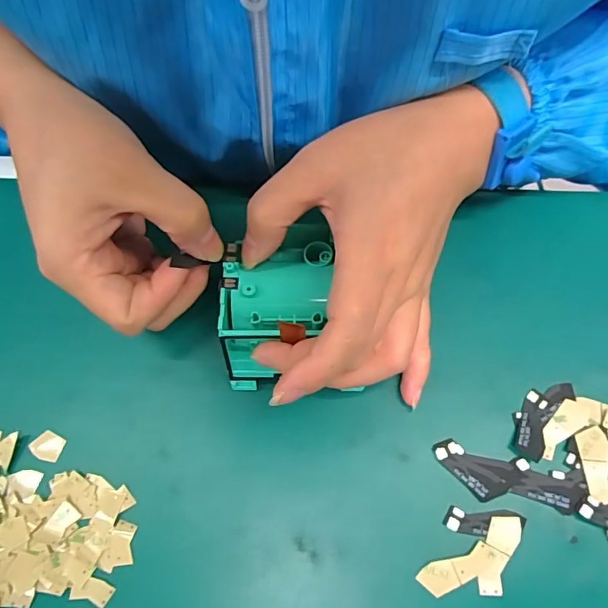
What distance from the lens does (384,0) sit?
207mm

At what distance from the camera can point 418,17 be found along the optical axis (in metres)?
0.20

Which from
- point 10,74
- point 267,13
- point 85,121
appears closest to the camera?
point 267,13

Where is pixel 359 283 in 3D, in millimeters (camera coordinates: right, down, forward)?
(23, -8, 190)

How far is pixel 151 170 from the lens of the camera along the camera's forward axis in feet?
0.67

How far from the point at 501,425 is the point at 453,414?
2.5cm

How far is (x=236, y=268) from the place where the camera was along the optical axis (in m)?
0.23

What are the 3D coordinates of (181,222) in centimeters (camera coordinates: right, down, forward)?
(-5.4, -3.5, 20.6)

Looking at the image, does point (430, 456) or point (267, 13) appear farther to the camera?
point (430, 456)

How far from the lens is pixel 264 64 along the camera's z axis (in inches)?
7.92

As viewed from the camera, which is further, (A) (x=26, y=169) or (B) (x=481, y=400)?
(B) (x=481, y=400)

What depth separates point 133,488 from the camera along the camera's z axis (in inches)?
9.04

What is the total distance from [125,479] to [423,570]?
15.4cm

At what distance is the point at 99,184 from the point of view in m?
0.20

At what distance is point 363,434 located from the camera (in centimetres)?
23.7

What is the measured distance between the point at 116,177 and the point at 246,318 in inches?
3.39

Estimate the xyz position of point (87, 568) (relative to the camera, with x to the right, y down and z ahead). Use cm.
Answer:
(-10.5, 12.8, 21.5)

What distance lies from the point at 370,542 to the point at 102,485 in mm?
138

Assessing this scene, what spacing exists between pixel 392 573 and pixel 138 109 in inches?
10.07

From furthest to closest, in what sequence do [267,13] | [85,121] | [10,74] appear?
[10,74] > [85,121] > [267,13]

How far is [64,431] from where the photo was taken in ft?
0.80

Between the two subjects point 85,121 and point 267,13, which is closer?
point 267,13

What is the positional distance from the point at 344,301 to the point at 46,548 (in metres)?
0.19
